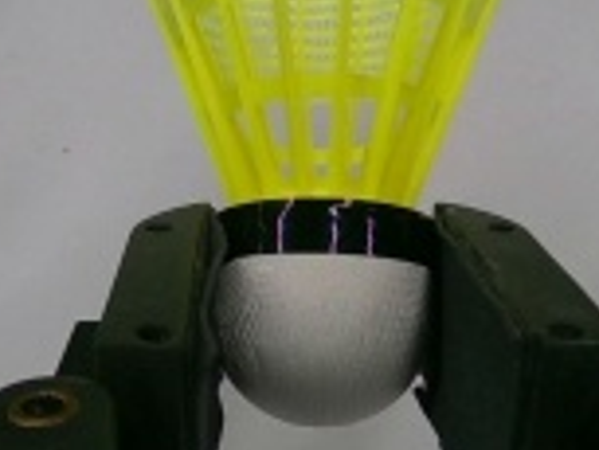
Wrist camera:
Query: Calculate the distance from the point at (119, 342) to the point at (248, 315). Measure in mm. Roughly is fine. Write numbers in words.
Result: Sixteen millimetres
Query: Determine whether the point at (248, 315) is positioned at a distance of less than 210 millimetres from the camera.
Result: Yes
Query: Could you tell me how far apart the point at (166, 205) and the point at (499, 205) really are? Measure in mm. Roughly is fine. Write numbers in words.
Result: Eighty-one millimetres
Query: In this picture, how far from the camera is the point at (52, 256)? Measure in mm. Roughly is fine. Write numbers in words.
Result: Two hundred eight millimetres
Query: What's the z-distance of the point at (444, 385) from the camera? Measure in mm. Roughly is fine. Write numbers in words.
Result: Ninety millimetres
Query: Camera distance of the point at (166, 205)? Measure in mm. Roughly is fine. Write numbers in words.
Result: Two hundred thirteen millimetres
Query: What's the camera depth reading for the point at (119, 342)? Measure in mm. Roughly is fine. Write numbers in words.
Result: Seventy-four millimetres
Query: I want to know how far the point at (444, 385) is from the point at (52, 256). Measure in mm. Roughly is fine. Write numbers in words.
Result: One hundred forty-one millimetres
